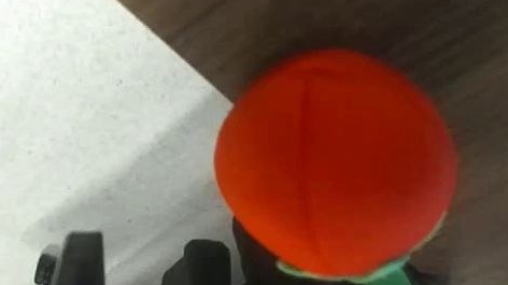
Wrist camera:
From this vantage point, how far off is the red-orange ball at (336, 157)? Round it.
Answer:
Estimated at 7 inches.
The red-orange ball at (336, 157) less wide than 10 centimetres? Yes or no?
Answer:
Yes.
